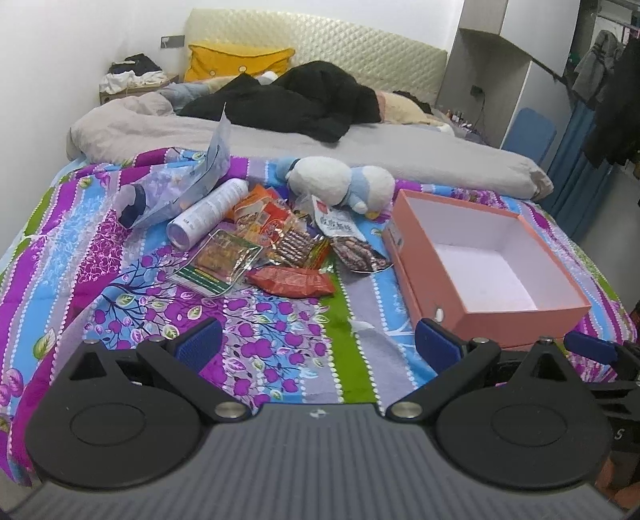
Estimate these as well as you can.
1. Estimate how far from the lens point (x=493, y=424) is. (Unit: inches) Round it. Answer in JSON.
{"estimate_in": 2}
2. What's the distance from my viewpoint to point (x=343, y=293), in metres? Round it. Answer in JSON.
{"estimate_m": 0.47}
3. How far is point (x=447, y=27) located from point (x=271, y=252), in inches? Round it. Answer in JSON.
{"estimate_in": 89}
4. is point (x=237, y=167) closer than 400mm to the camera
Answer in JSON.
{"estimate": false}
